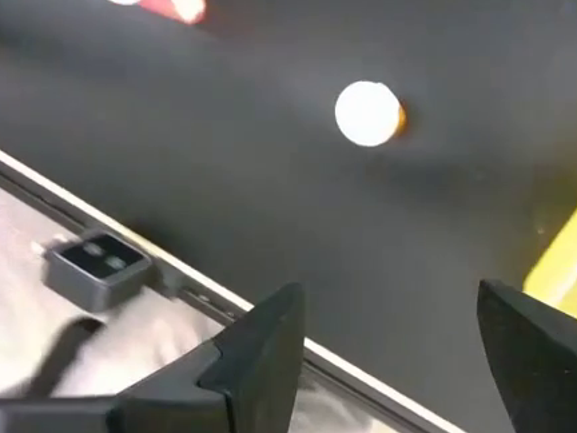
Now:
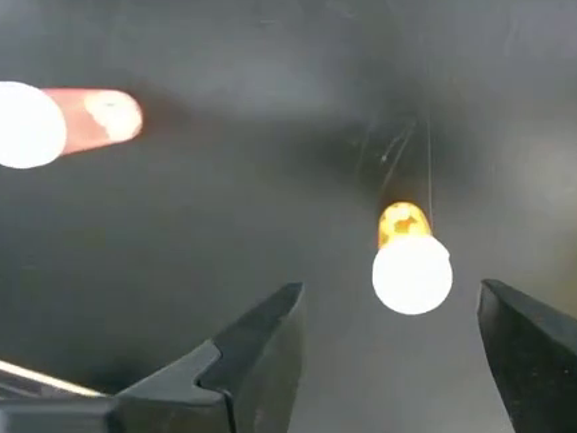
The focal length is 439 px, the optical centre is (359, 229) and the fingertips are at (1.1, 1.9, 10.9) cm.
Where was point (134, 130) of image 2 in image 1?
[196, 14]
